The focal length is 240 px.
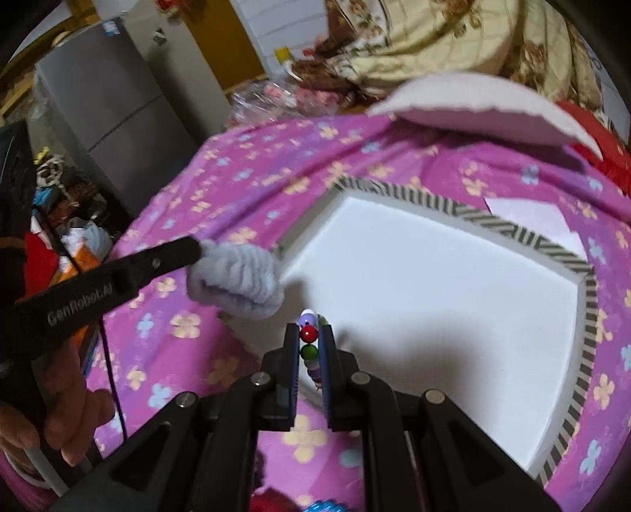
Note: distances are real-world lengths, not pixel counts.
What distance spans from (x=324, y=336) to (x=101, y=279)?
0.330 ft

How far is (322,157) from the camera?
0.381 metres

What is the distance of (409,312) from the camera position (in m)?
0.199

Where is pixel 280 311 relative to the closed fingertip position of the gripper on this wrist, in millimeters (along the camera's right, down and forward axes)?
(-26, 7, 117)

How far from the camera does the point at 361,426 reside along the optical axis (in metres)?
0.065

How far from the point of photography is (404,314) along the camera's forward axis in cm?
20.0

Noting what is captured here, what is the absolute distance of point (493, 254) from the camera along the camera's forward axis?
0.193 m

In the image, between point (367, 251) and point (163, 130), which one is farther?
point (163, 130)

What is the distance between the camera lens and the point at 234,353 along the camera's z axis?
237mm

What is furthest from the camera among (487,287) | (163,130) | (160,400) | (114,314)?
(163,130)

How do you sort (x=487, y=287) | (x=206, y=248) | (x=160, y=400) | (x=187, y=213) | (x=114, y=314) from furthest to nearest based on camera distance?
(x=187, y=213)
(x=114, y=314)
(x=160, y=400)
(x=487, y=287)
(x=206, y=248)

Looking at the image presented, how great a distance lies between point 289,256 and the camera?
0.274 metres

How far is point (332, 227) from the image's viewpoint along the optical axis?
0.957 feet

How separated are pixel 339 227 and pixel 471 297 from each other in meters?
0.171

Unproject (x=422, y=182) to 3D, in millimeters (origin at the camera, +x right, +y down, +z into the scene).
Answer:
(161, -119, 286)

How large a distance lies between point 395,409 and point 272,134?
2.239 feet

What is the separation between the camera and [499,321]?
0.520 feet

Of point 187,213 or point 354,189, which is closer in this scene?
point 354,189

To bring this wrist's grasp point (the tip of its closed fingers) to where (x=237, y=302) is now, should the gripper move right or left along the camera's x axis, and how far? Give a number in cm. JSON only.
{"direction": "left", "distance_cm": 5.0}

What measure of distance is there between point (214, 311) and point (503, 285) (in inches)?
12.64

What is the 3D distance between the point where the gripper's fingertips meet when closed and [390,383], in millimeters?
97

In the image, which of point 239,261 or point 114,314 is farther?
point 114,314

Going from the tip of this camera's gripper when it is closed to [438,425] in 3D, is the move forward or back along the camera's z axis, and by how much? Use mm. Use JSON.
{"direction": "back", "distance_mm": 78}

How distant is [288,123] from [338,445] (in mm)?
739

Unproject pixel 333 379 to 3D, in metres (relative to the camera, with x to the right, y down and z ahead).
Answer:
(0.011, 0.039, 0.080)

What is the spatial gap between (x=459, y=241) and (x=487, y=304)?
7.6 centimetres

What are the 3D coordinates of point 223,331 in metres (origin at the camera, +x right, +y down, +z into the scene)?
(-0.092, 0.070, 0.259)
